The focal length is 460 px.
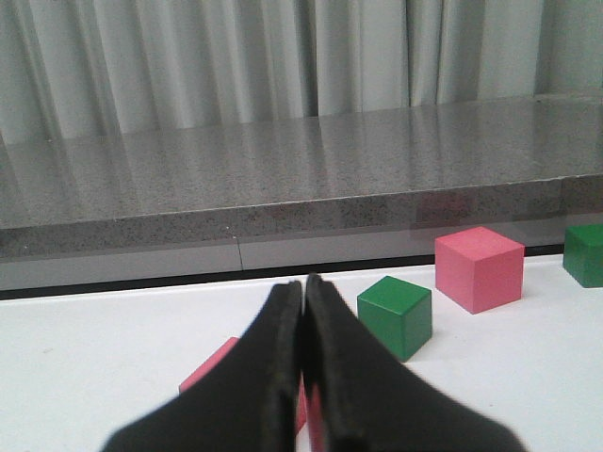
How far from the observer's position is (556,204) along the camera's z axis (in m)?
0.526

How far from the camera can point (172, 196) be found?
1.971 ft

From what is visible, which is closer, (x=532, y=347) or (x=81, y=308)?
(x=532, y=347)

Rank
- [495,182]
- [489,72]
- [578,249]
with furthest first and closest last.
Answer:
1. [489,72]
2. [495,182]
3. [578,249]

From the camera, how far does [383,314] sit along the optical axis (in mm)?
399

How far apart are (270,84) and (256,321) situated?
3.556ft

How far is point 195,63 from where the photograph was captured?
1.102 metres

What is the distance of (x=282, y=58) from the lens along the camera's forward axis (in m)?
1.099

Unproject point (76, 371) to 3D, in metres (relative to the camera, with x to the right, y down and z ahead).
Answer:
(-0.211, 0.156, 0.436)

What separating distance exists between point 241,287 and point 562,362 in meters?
0.335

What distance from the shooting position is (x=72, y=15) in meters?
1.068

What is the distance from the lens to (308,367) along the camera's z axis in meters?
0.105

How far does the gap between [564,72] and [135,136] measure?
1044 millimetres

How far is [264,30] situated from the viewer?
3.591 ft

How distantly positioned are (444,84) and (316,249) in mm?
707

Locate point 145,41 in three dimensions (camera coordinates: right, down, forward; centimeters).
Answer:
(-36.5, -38.0, 108.5)

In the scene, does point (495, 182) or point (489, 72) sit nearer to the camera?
point (495, 182)

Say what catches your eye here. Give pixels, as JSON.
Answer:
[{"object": "pink block", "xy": [208, 366]}]
